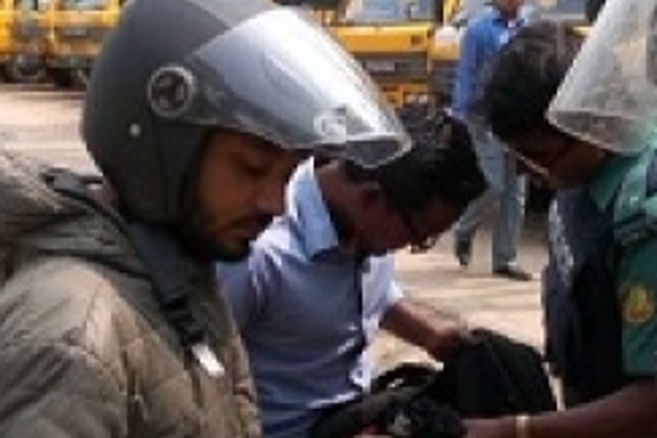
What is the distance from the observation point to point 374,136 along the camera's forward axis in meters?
1.95

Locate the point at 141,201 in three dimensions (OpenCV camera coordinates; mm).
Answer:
(-218, -20, 1899)

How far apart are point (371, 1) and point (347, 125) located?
36.0 ft

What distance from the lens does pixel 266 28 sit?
1.92m

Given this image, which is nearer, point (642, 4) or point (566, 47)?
point (642, 4)

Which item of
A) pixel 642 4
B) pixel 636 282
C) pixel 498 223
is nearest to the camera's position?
pixel 642 4

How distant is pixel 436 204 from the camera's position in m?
2.76

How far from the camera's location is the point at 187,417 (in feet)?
5.87

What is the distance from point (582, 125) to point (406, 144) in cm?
24

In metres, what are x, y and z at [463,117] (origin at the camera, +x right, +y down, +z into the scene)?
(0.25, -0.19, 2.97)

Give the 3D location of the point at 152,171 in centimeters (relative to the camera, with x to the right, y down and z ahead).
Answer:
(-20, -6, 189)

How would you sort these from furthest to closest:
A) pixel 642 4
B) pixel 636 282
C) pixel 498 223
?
pixel 498 223 > pixel 636 282 > pixel 642 4

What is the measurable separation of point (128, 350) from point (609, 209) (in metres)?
1.15

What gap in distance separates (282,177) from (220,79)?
151mm

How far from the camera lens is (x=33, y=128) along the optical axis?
18.3 m

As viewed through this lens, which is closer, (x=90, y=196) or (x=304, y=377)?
(x=90, y=196)

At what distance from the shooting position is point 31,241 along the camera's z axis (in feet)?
6.03

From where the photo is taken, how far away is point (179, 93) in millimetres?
1851

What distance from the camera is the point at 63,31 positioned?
22.8m

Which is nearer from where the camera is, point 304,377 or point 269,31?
point 269,31

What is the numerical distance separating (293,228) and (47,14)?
2156cm

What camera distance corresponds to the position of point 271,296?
2.74 metres

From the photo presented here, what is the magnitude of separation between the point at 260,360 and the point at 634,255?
26.4 inches
